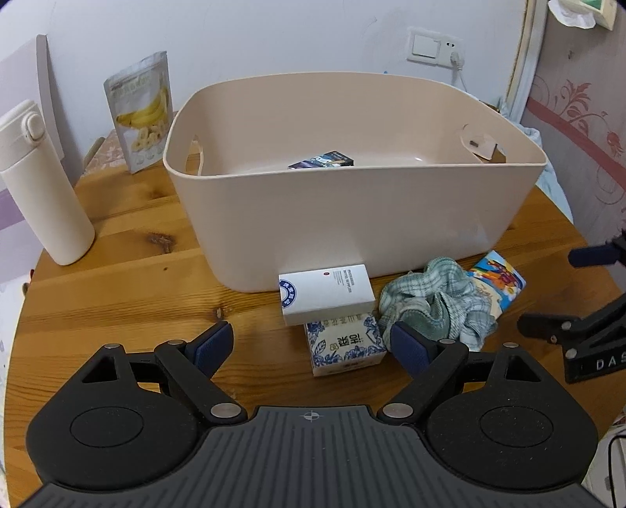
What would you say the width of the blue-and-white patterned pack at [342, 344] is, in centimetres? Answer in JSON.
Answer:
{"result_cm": 4.7}
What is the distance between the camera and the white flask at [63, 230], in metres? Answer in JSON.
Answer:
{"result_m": 0.215}
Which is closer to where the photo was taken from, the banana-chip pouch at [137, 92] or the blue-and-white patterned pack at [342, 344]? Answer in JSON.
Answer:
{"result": "blue-and-white patterned pack"}
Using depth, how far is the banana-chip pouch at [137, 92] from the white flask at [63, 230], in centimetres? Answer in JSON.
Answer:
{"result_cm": 20.3}
